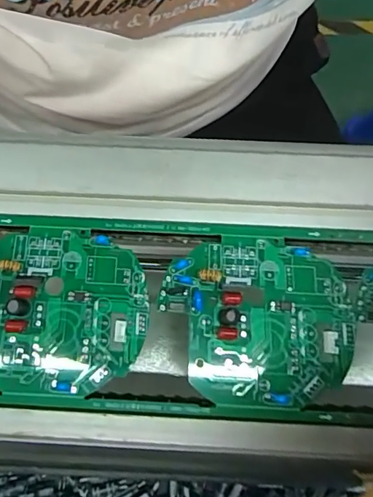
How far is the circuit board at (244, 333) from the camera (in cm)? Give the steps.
Endpoints: (158, 309), (353, 309)
Real size ≈ 10.0 cm
Apparent size = 353 - 158 = 195 px
Focal length ≈ 450 px
Distance = focal length * real size / apparent size = 450 * 10.0 / 195 = 23.1 cm
